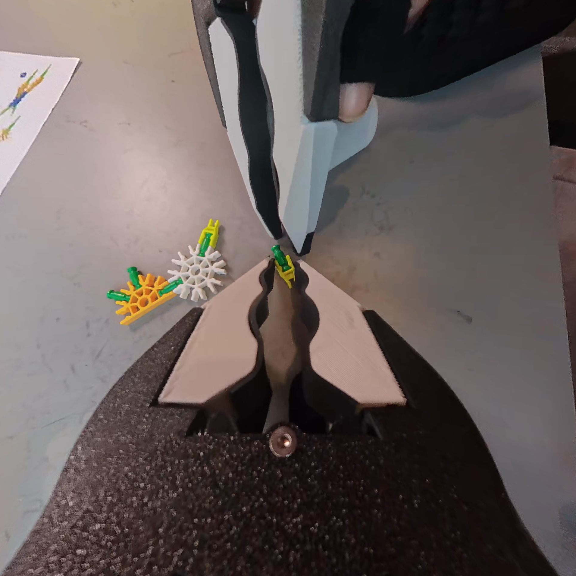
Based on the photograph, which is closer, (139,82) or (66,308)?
(66,308)

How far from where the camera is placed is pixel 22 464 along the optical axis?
14.3 centimetres

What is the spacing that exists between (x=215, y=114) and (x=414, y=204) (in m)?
0.169

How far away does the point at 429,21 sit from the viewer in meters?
0.168

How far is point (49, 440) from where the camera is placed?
0.477 feet

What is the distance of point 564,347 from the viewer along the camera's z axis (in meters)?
0.129

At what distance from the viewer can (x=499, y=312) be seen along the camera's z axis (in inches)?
5.38

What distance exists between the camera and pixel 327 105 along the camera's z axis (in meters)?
0.087

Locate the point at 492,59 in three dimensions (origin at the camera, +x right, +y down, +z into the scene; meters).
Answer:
(0.145, -0.163, 0.172)

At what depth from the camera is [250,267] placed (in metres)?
0.160

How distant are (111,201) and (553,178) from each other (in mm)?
310

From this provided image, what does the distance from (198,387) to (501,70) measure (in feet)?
0.924

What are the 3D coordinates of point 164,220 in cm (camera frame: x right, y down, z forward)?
(-9.0, -4.9, 17.6)

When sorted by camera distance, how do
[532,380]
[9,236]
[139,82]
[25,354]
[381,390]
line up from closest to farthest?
[381,390]
[532,380]
[25,354]
[9,236]
[139,82]

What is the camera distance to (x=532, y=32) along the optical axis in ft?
0.550

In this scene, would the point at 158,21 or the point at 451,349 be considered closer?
the point at 451,349

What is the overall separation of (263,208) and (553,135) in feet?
1.004

